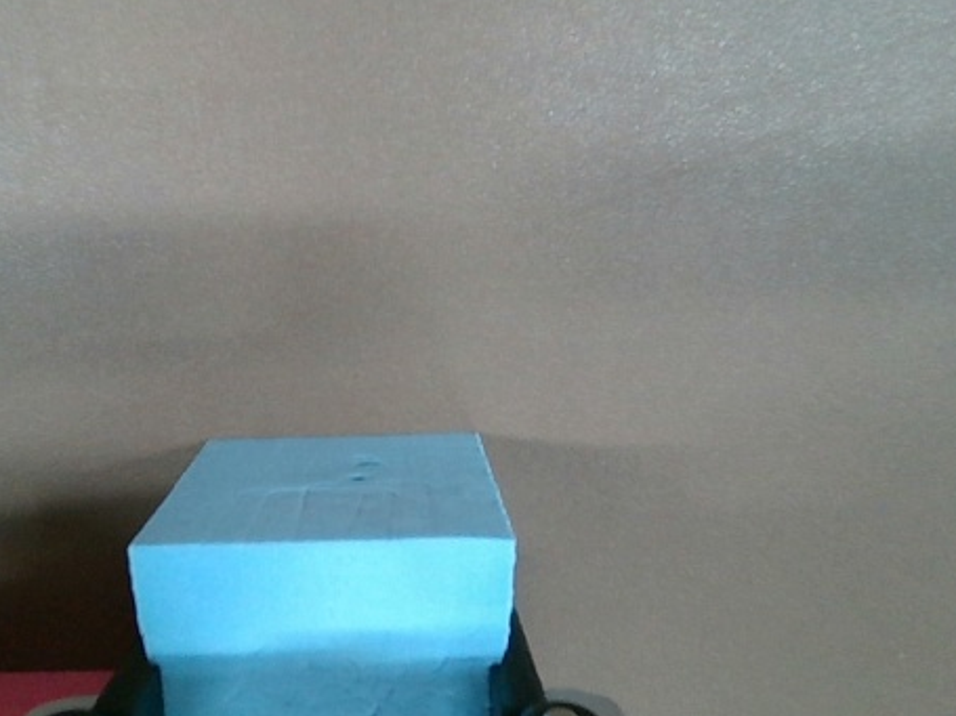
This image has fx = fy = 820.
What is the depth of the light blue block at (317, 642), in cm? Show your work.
Real size ≈ 5.9 cm
Edge pixels: (146, 642), (507, 642)
Size in the image = 507 − 146 = 361 px
Depth = focal length × real size ÷ size in the image = 820 × 5.9 ÷ 361 = 13.4 cm
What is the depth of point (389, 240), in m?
0.174
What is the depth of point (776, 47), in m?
0.164
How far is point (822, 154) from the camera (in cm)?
16.8
